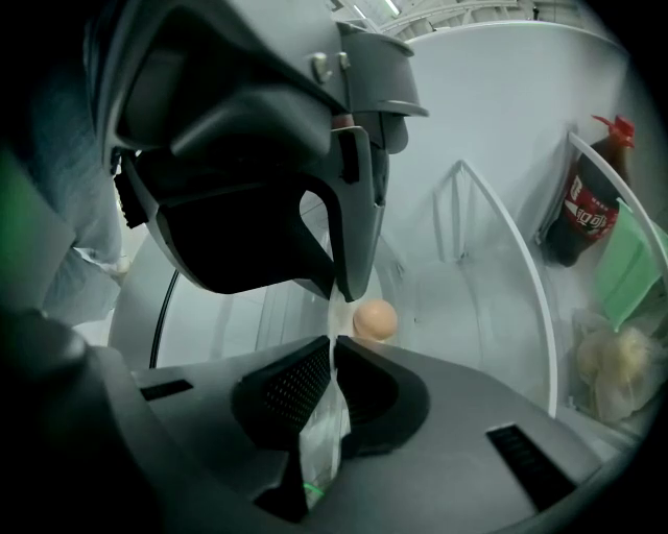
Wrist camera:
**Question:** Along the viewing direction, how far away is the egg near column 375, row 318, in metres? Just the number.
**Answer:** 0.130

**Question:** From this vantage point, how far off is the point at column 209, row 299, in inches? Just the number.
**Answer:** 6.7

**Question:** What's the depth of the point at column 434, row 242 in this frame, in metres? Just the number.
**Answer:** 0.295

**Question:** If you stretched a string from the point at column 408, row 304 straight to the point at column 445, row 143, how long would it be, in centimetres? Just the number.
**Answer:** 34.4

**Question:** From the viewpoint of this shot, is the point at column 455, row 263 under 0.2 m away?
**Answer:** no

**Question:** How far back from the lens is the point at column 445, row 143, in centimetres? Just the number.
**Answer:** 13.3

